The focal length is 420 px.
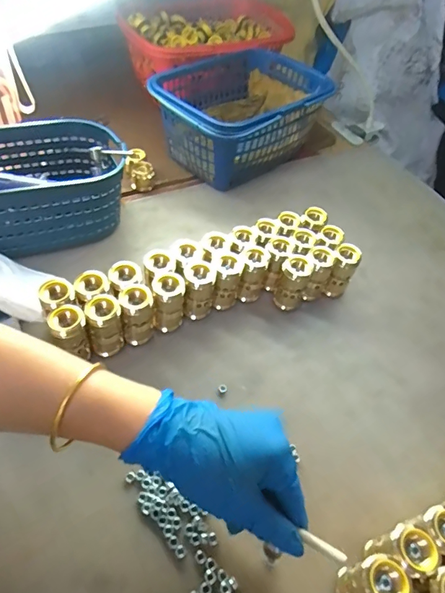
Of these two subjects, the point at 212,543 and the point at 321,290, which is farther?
the point at 321,290

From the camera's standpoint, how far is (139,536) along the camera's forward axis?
32.3cm

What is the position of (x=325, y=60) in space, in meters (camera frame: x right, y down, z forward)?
(0.248, -0.566, 1.011)

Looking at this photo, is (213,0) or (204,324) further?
(213,0)

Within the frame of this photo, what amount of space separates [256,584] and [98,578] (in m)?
0.116

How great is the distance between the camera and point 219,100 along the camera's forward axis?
2.214ft

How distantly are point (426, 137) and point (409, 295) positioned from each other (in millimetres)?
700

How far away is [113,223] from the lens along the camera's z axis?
51.1cm

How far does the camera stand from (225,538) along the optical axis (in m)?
0.327

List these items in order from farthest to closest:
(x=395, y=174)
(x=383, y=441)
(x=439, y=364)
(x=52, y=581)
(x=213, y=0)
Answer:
(x=213, y=0) → (x=395, y=174) → (x=439, y=364) → (x=383, y=441) → (x=52, y=581)

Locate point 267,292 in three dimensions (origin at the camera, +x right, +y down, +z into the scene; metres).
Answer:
(0.053, -0.005, 0.493)

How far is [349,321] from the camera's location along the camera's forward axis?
0.482m

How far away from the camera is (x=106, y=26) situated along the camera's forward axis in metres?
0.747

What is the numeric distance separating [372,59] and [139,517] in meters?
0.976

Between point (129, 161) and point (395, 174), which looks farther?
point (395, 174)

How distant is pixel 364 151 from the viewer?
71.1 cm

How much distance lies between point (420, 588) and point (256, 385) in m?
0.198

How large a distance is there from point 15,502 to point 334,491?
0.851ft

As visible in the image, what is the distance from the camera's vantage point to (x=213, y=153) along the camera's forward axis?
1.807 ft

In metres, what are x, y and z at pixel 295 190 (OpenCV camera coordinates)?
(0.109, -0.157, 0.623)

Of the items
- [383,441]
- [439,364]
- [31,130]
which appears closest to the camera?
[383,441]

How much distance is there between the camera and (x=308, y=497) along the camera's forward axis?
0.357 metres

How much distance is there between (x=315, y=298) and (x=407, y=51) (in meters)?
0.721
